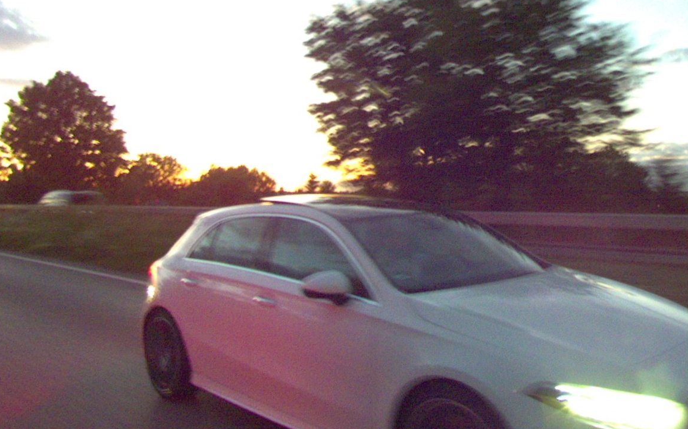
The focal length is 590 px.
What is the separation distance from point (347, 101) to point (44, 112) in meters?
41.8

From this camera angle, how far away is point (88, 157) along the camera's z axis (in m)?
57.9

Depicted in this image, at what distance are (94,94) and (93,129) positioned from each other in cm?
344

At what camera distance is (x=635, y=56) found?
686 inches

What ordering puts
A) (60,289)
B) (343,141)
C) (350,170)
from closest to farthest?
(60,289) → (343,141) → (350,170)

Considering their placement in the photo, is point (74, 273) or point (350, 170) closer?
point (74, 273)

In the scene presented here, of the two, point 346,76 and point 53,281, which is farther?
point 346,76

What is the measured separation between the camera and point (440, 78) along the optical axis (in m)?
21.0

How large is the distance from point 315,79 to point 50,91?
1612 inches

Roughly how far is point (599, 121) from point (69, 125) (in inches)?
2048

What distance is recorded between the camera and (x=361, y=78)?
28.3 m

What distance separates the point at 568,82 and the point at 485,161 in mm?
4572

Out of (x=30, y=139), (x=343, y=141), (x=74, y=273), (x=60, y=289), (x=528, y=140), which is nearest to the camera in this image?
(x=60, y=289)

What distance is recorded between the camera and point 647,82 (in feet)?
67.4

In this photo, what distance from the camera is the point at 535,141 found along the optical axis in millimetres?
19554

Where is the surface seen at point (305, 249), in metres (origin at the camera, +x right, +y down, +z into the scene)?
(-0.34, 0.32, 5.63)

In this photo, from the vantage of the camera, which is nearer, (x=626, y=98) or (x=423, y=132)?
(x=626, y=98)

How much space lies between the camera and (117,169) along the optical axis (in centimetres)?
6401

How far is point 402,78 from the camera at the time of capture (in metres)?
25.1

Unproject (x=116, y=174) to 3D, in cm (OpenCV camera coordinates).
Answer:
(-2175, -383, 6135)

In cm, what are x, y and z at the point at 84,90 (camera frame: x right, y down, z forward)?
(-2482, -1179, 6123)

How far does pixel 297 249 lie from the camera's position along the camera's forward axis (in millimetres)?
5620

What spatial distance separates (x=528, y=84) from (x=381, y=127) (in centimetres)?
715
